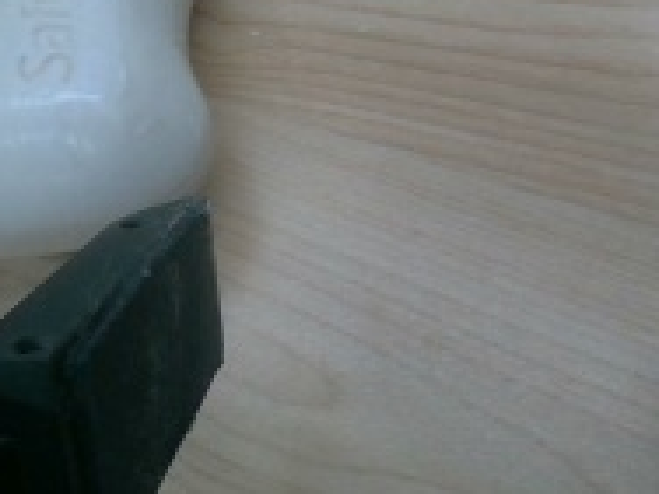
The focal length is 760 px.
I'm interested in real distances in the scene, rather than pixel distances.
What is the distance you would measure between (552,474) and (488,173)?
0.06m

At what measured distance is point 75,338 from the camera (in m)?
0.07

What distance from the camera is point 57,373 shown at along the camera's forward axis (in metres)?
0.07

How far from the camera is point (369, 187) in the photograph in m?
0.14

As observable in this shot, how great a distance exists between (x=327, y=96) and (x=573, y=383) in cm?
7.5

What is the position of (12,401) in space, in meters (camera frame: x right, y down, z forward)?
(-0.025, 0.012, 0.068)

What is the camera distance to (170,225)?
0.09m

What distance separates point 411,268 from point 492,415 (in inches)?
1.15

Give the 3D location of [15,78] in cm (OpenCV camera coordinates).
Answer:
(-4.9, -2.7, 12.9)

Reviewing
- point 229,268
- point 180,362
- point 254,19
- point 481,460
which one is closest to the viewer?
point 180,362

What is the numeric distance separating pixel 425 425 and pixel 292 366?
0.96 inches

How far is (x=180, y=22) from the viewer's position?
149 millimetres

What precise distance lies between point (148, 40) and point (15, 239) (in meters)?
0.04

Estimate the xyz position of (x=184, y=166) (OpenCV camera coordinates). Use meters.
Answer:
(-0.023, -0.013, 0.130)

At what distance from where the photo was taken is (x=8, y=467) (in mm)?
69

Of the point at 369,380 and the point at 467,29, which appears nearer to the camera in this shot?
the point at 369,380

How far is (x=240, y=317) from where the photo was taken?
13.6 centimetres

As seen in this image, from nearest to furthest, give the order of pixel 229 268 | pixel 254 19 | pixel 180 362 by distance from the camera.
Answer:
1. pixel 180 362
2. pixel 229 268
3. pixel 254 19

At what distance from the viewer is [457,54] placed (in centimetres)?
15.4

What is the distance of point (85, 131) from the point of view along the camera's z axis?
4.91 inches

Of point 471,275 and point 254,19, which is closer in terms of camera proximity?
point 471,275

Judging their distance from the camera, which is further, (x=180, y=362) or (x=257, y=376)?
(x=257, y=376)
